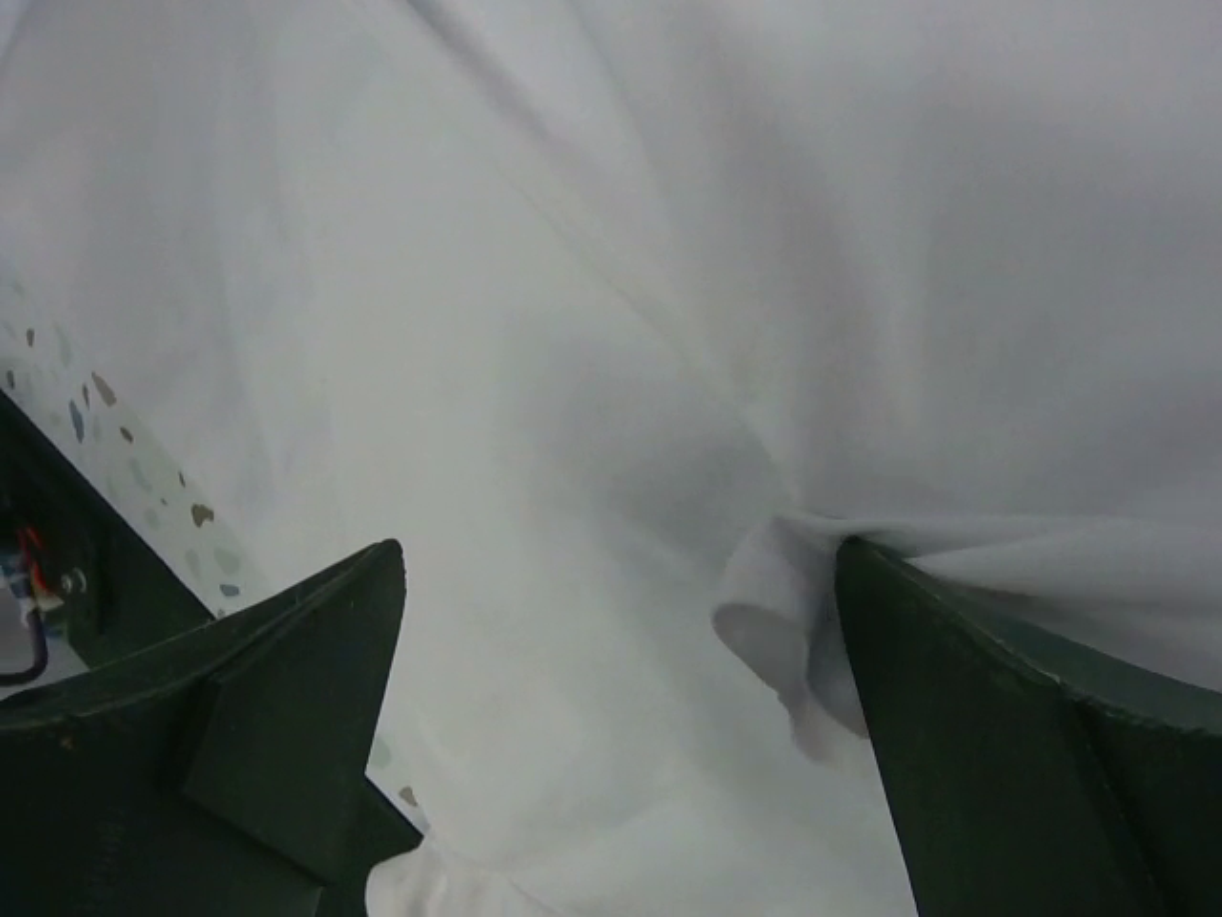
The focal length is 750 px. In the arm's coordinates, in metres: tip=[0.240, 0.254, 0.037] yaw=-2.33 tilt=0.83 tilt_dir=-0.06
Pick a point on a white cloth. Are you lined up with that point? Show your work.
White cloth: pixel (558, 295)
Going straight down, the gripper lands at: (693, 520)
Offset right in the picture ≈ -0.036 m
Offset up in the picture ≈ 0.050 m
Picture right, in the arm's axes = (cos(yaw), sin(yaw)) = (cos(-2.33), sin(-2.33)) = (-0.688, -0.725)
Picture up, in the arm's axes = (-sin(yaw), cos(yaw)) = (0.725, -0.688)
Move = offset right · picture right + offset up · picture up = -0.036 · (-0.688, -0.725) + 0.050 · (0.725, -0.688) = (0.061, -0.008) m
Target = tip + move = (0.240, 0.254) + (0.061, -0.008) = (0.301, 0.246) m
Length of the move = √(0.061² + (-0.008)²) = 0.062 m
Lined up (within 0.02 m)? 0.062 ≥ 0.02, so no
